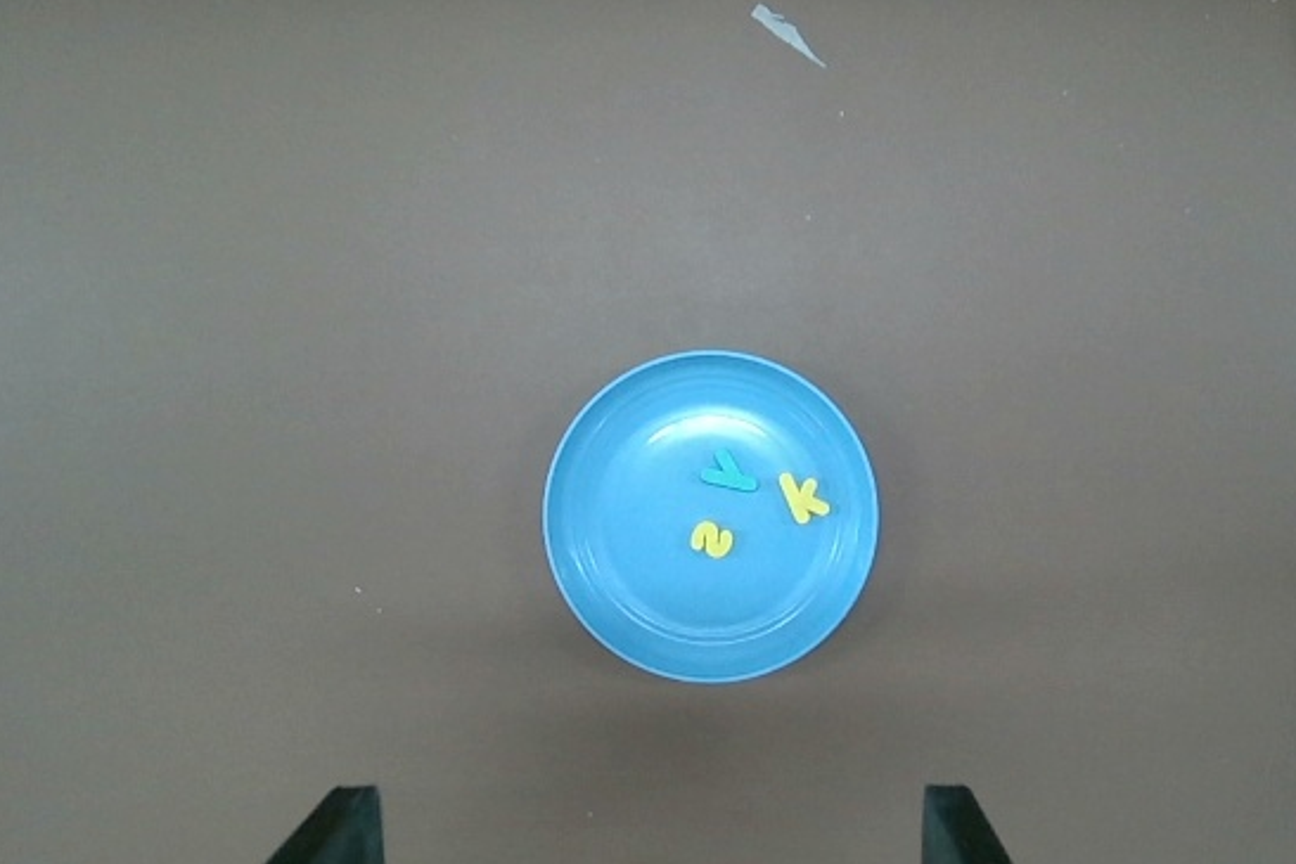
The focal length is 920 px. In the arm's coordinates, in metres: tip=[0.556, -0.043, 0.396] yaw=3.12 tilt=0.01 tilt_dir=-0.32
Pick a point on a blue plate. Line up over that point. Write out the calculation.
Blue plate: at (709, 503)
Spot straight below the gripper: (706, 508)
Error right in the picture ≈ 0.002 m
Error up in the picture ≈ 0.003 m
Picture right, in the arm's axes = (cos(yaw), sin(yaw)) = (cos(3.12), sin(3.12)) = (-1.000, 0.022)
Picture up, in the arm's axes = (-sin(yaw), cos(yaw)) = (-0.022, -1.000)
Move = error right × picture right + error up × picture up = 0.002 × (-1.000, 0.022) + 0.003 × (-0.022, -1.000) = (-0.002, -0.003) m
New position = tip + move = (0.556, -0.043) + (-0.002, -0.003) = (0.554, -0.046) m
Distance to move = √((-0.002)² + (-0.003)²) = 0.004 m
Lined up before the move (within 0.02 m)? 0.004 < 0.02, so yes
